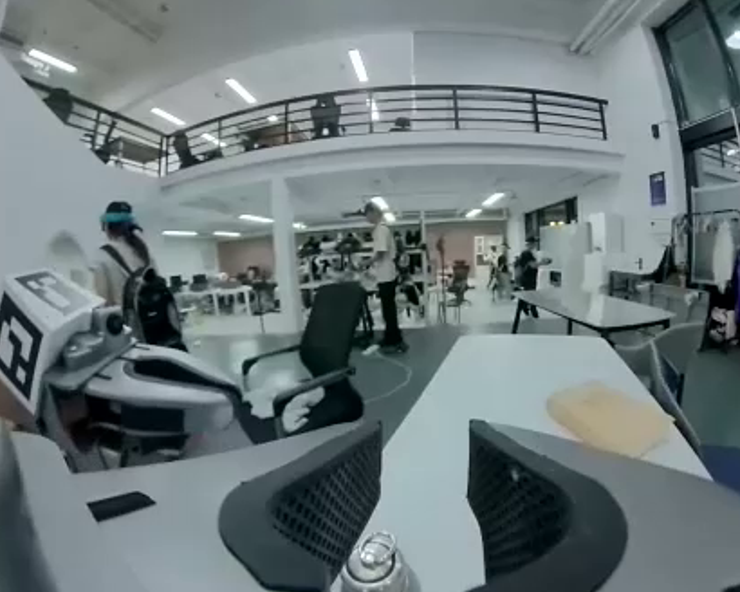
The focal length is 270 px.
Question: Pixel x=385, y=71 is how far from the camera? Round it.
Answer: 3.5 m

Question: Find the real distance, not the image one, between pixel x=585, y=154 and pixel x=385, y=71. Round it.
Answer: 3.3 m

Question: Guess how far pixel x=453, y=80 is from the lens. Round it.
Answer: 3.3 m

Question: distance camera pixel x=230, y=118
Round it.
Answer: 4.0 m

